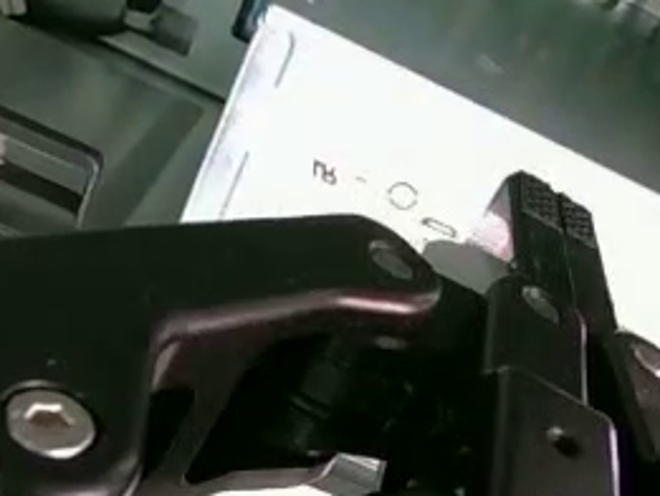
Relative to the camera, is point (610,396) farther off than point (84,188)?
A. No
B. Yes
A.
Which one's nearer, point (456,251) or point (337,436)?
A. point (456,251)
B. point (337,436)
B.
Find the distance between point (67,393) and the camera.
A. 4.1 cm
B. 2.2 cm
C. 14.4 cm
D. 7.7 cm
D.
If I'm looking through this camera, how far away is point (77,254)?
A. 9.3 cm
B. 19.5 cm
A.
Estimate the camera's range to point (489,26).
A. 41.9 cm
B. 71.2 cm
C. 121.1 cm
D. 24.6 cm
D.
So how far is point (337,436) from point (489,26)?
A. 16.1 cm
B. 33.2 cm
A.
